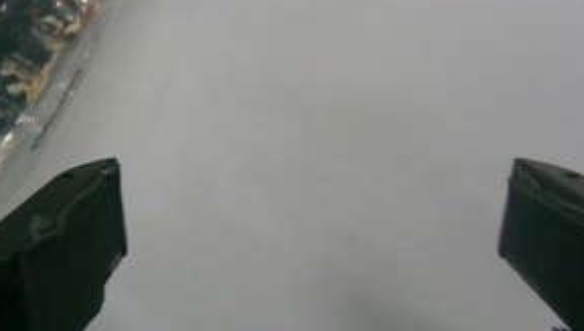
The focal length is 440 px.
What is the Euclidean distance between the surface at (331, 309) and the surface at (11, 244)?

10.7 centimeters

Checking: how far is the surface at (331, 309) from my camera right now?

14.7 centimeters

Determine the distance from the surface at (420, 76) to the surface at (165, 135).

11.8 centimeters

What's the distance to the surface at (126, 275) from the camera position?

15.8 centimeters

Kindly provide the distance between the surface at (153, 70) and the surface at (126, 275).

10.6 centimeters

